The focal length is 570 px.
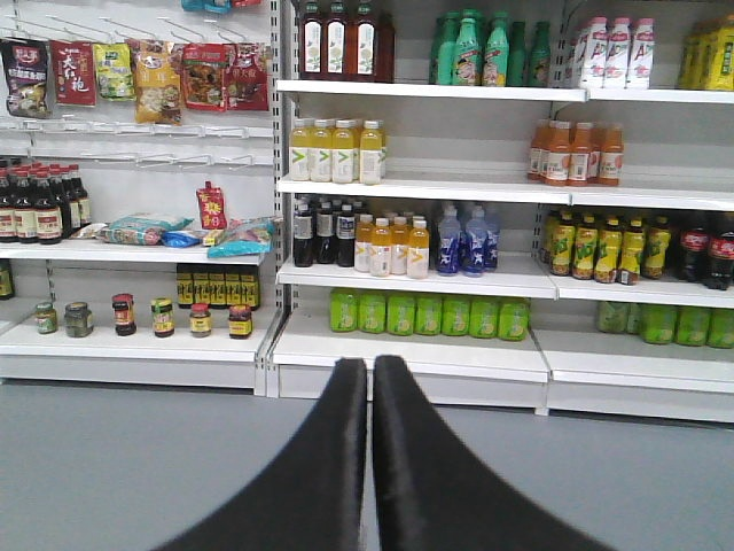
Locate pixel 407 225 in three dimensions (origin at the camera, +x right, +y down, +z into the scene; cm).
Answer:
(13.9, -10.2, 182.1)

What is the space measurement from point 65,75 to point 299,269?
1037mm

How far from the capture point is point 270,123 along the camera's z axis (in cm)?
197.0

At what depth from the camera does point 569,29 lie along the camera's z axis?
1.803 metres

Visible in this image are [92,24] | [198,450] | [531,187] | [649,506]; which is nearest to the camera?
[649,506]

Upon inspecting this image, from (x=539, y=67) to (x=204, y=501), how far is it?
1580mm

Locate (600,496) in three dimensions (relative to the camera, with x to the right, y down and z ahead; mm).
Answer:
(610, 619, 1476)

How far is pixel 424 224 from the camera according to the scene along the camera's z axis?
1749mm

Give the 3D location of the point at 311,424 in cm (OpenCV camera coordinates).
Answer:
(-0.8, 2.6, 8.8)

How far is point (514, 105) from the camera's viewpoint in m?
1.900

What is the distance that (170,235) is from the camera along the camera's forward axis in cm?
186.3

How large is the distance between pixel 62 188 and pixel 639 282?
1.903 metres

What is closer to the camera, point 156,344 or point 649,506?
point 649,506

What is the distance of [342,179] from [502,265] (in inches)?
25.47

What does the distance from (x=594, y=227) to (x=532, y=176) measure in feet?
0.852

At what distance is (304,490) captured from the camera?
70 millimetres

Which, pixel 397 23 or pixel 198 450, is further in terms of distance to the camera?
pixel 397 23

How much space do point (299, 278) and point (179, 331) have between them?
50.4cm

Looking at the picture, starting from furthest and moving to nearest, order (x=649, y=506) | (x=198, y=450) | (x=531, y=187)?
(x=531, y=187) → (x=198, y=450) → (x=649, y=506)

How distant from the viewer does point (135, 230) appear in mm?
1876

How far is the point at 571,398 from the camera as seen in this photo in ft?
5.859

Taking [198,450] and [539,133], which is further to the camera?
[539,133]

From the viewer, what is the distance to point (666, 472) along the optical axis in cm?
157.6
